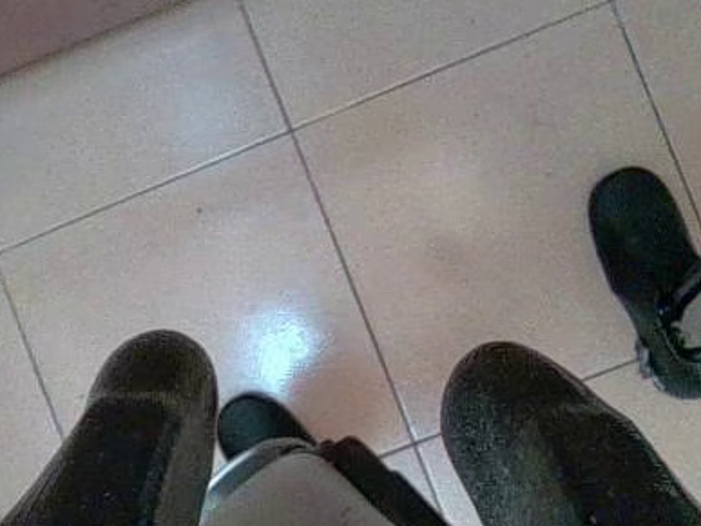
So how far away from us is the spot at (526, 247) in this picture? around 652 millimeters
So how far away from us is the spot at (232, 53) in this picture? around 650 millimeters
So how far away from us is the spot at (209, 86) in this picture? around 646 millimeters
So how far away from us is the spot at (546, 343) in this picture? around 651 millimeters
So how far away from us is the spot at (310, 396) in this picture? around 640 millimeters
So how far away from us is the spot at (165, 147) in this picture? around 643 millimeters
